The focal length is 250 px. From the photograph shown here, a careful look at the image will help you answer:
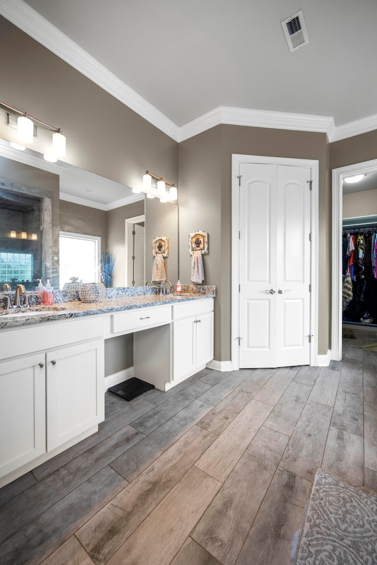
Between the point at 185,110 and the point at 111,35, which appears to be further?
the point at 185,110

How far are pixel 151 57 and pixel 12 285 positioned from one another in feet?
7.35

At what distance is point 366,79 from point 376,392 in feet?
9.96

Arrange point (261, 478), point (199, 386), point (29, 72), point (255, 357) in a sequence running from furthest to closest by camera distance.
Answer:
point (255, 357) > point (199, 386) > point (29, 72) > point (261, 478)

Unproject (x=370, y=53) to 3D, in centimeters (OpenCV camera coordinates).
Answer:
(156, -196, 211)

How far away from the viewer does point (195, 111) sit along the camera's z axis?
2.85 meters

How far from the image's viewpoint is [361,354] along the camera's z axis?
11.4ft

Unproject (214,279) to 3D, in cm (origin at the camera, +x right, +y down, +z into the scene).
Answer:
(30, -3, 289)

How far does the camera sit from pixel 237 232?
2.82 m

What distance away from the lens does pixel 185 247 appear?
3.13 metres

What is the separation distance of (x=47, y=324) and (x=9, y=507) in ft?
2.89

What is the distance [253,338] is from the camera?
288 centimetres

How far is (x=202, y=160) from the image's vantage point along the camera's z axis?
3.00m

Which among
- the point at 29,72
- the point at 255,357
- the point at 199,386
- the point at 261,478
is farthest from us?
the point at 255,357

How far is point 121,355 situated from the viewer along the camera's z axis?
8.40 feet

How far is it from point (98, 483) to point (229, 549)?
0.73 metres

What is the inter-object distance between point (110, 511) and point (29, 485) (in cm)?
51

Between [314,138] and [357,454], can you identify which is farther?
[314,138]

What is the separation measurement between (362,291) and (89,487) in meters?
5.10

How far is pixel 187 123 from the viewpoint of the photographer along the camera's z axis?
10.0 ft

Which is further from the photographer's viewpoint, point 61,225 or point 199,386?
point 199,386

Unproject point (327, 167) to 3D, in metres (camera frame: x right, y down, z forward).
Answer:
(1.78, -1.47, 3.13)

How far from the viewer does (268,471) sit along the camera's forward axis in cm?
142
